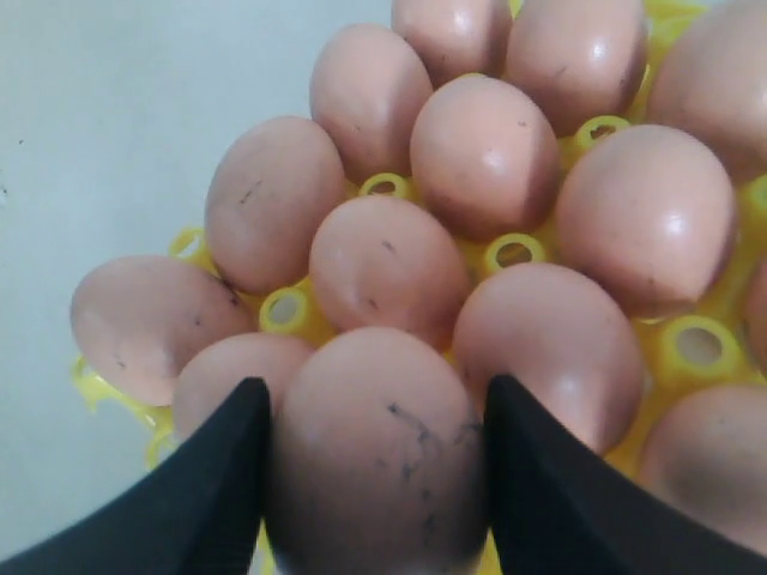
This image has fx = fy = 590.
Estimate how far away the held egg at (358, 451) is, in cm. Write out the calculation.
Real size ≈ 3.5 cm
Edge pixels: (271, 451), (482, 451)
Apparent size = 482 - 271 = 211 px
Depth = focal length * real size / apparent size = 590 * 3.5 / 211 = 9.8 cm
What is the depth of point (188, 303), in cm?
17.7
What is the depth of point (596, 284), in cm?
13.5
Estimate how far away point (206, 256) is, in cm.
19.5
